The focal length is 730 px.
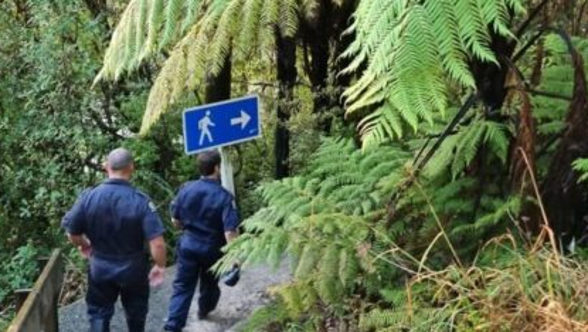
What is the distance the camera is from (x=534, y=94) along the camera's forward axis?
3686mm

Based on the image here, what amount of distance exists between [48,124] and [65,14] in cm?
141

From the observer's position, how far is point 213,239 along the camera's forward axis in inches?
228

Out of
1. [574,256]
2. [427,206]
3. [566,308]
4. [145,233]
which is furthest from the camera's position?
[145,233]

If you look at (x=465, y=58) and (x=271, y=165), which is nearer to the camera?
(x=465, y=58)

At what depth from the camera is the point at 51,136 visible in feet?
30.2

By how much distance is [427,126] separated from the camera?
13.1 ft

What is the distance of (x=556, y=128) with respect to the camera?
358cm

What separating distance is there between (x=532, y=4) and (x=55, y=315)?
4024 mm

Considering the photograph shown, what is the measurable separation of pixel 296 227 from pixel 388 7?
1.58 metres

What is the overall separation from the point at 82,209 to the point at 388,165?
219 cm

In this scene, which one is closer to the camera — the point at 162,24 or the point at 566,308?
the point at 566,308

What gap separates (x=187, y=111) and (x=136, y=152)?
4.24 meters

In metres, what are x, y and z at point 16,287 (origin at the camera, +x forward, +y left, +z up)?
(9.01, 3.37, -1.47)

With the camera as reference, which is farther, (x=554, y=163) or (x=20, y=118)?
(x=20, y=118)

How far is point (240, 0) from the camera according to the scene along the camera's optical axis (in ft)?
12.1

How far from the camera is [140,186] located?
383 inches

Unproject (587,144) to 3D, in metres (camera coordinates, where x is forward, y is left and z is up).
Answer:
(3.27, -1.32, 0.10)

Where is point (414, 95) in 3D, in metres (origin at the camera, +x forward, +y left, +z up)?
(2.52, -0.42, 0.24)

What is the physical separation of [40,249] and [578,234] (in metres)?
7.82

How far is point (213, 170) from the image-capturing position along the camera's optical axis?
19.1 ft

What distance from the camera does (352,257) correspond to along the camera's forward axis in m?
3.70

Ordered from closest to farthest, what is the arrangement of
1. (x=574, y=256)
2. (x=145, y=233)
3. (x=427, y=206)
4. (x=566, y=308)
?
(x=566, y=308)
(x=574, y=256)
(x=427, y=206)
(x=145, y=233)
